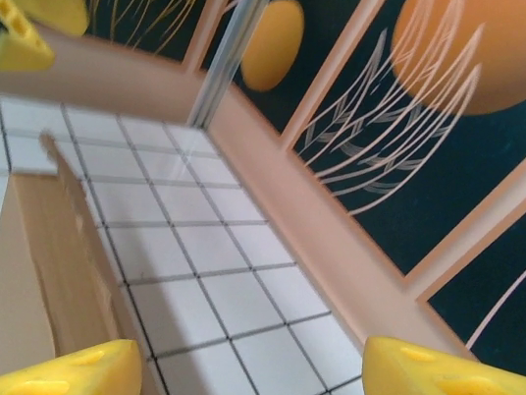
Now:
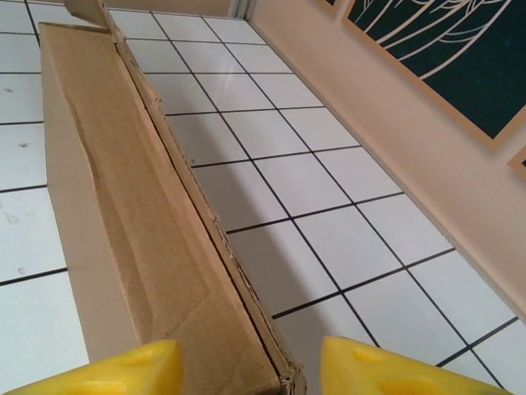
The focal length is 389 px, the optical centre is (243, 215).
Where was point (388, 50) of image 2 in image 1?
[323, 185]
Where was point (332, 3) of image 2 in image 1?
[279, 134]
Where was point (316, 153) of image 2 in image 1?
[256, 272]
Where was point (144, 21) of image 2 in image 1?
[110, 124]
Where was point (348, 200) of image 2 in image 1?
[282, 321]
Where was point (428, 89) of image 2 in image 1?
[354, 224]
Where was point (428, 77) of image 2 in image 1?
[355, 214]
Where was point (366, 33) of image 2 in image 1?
[306, 167]
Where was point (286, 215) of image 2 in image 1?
[224, 336]
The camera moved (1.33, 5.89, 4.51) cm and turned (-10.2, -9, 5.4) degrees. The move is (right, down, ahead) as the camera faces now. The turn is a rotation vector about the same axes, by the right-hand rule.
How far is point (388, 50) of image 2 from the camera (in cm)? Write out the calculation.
Match in image 1: (323, 185)
Lens distortion: small
Corrected for the turn = (323, 185) rotated by (10.2, 9, -5.4) degrees = (386, 99)
Disparity in y = 99 - 50 = 49 px
Pixels from centre = 99 - 215 = -116 px
Depth = (focal length * move down - pixels from centre * move ahead) / disparity = (389 * 5.89 - (-116) * 4.51) / 49 = (2291.21 - (-523.16)) / 49 = 2814.37 / 49 = 57.4 cm
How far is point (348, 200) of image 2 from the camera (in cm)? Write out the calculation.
Match in image 1: (282, 321)
Lens distortion: small
Corrected for the turn = (282, 321) rotated by (10.2, 9, -5.4) degrees = (350, 244)
Disparity in y = 244 - 200 = 44 px
Pixels from centre = 244 - 215 = 29 px
Depth = (focal length * move down - pixels from centre * move ahead) / disparity = (389 * 5.89 - 29 * 4.51) / 44 = (2291.21 - 130.79) / 44 = 2160.42 / 44 = 49.1 cm
